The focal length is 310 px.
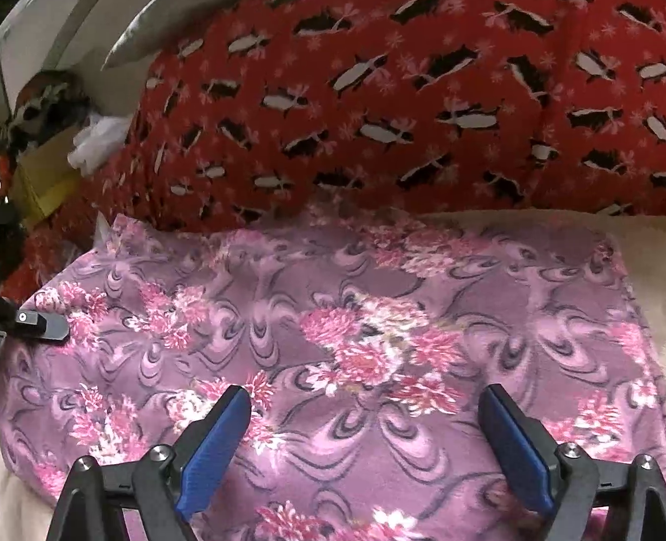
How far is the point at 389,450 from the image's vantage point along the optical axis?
3.67 inches

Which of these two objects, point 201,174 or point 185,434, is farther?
point 201,174

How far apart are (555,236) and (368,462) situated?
6.40 inches

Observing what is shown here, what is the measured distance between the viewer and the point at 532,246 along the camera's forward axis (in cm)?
14.5

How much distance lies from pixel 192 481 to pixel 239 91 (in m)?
0.33

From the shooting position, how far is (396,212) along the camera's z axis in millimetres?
229

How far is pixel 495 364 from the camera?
0.10 m

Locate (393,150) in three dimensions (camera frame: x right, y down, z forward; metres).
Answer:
(0.054, -0.113, 0.268)

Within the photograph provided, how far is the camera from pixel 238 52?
245 millimetres

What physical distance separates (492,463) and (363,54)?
0.29 m

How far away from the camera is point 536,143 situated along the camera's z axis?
0.21 metres

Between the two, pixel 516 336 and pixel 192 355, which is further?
pixel 192 355

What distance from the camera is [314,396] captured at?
0.393 feet

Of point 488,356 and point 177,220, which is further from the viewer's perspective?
point 177,220

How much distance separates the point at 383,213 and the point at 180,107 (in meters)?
0.29

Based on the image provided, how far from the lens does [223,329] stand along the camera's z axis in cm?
16.9

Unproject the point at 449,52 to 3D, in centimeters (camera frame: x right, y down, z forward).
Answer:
(8.8, -18.2, 19.1)

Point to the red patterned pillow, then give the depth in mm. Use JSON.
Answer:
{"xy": [433, 85], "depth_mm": 215}
